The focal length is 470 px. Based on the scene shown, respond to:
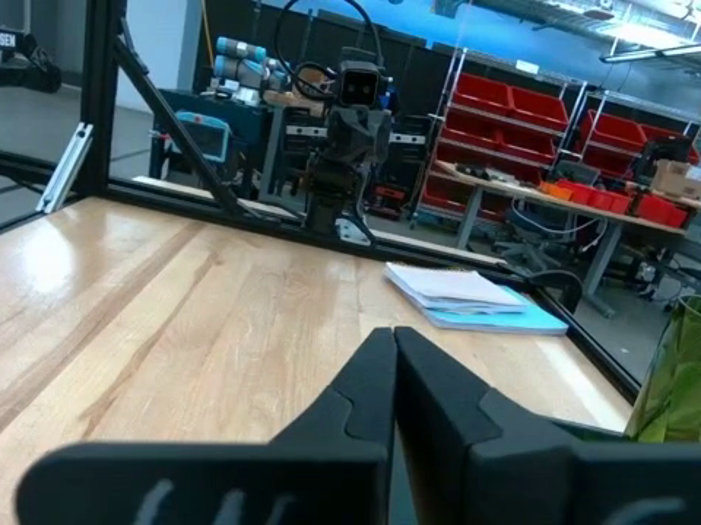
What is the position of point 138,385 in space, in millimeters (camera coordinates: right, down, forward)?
(-160, 93, 351)

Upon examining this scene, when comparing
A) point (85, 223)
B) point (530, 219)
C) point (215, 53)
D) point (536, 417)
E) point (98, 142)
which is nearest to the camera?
point (536, 417)

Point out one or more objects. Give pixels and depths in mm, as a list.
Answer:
- blue-and-white notepad (472, 296): 645 mm

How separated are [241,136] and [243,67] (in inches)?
14.41

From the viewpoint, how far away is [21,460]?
26.6 cm

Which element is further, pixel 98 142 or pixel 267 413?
pixel 98 142

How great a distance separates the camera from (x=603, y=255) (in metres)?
3.394

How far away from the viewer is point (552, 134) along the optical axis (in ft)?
11.891

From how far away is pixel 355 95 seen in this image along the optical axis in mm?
588

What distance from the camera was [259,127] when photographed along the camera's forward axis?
8.478 feet

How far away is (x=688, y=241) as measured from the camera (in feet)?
10.853

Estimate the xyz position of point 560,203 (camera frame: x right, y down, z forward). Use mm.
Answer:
(1360, -385, 3081)

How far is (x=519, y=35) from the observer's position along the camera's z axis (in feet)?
14.135

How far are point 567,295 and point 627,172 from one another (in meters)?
3.495

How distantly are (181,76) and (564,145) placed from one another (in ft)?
11.010

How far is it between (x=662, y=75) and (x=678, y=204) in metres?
1.830

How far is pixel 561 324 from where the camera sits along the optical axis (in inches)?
25.70

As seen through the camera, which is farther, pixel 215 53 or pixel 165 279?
pixel 215 53
